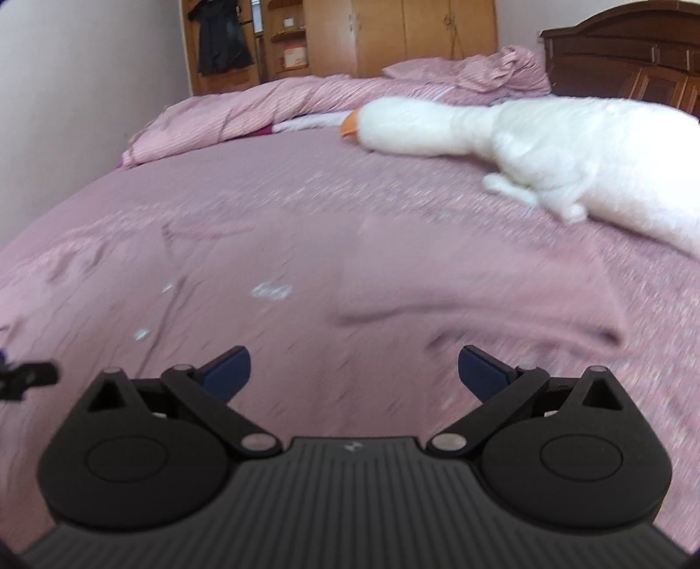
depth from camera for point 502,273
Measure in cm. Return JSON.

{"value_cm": 25.8}

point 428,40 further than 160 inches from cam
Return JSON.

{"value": false}

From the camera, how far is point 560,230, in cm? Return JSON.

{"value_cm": 31.4}

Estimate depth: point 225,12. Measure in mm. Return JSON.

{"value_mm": 2114}

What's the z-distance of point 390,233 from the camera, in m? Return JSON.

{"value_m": 0.321}

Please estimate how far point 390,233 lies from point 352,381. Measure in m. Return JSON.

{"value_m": 0.177}

